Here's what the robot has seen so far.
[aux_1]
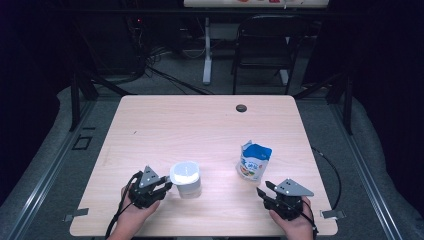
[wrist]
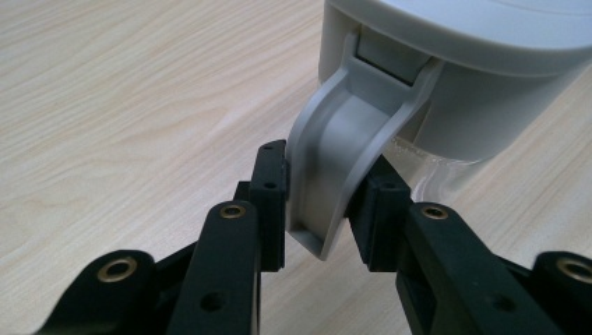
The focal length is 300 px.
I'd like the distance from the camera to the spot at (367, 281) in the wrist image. 14.2 cm, roughly.
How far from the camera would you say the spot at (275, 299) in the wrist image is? Looks like 13.9 cm.
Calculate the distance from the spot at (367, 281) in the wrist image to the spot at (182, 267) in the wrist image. They're about 9.8 cm apart.
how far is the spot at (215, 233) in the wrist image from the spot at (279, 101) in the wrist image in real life roughly 14.3 cm
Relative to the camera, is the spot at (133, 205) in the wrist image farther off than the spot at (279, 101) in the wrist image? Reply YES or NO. NO.
